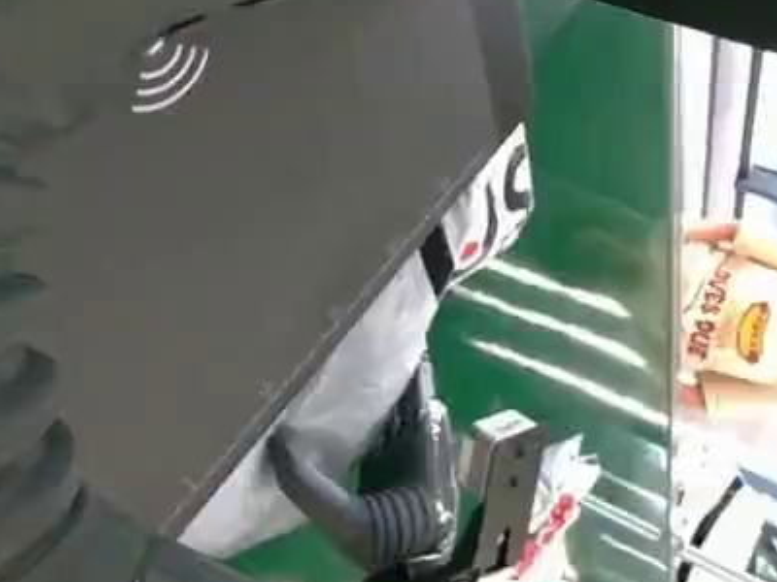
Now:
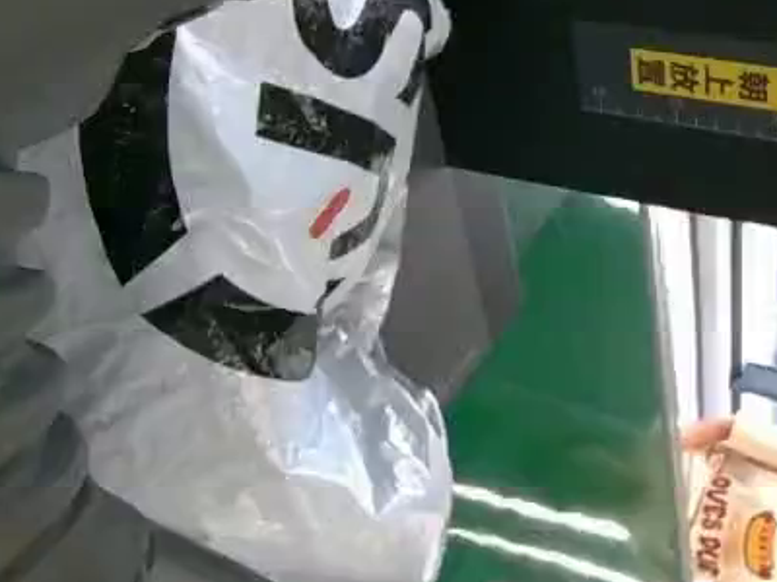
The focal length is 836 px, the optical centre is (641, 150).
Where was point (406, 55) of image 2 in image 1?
out of view
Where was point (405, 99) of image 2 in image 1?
out of view
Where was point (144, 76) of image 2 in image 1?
out of view
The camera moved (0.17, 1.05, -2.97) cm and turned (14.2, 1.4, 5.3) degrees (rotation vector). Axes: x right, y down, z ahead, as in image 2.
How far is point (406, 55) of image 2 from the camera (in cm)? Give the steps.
Match in image 1: out of view, so can't triangulate
Estimated depth ≈ 28.2 cm
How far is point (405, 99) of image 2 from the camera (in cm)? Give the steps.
Match in image 1: out of view, so can't triangulate
Estimated depth ≈ 28.9 cm
